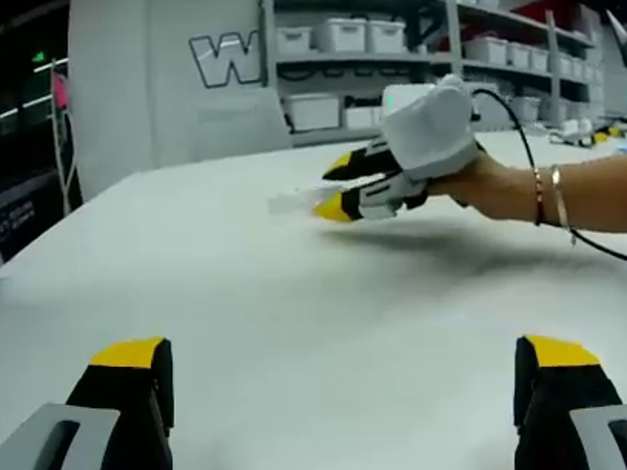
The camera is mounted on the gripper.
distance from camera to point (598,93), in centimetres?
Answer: 290.6
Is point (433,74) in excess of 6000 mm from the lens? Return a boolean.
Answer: False
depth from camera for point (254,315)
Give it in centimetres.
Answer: 25.5
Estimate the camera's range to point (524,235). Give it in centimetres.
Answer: 32.1
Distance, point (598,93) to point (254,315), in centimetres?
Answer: 519.8
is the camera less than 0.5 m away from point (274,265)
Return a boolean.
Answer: True
